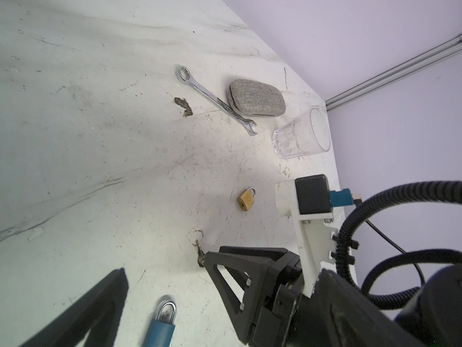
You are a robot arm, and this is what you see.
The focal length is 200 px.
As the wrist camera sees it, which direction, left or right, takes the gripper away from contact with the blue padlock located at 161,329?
right
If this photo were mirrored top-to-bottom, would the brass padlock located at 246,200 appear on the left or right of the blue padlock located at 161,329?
right
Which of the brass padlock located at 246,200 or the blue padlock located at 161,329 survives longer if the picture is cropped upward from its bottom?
the brass padlock
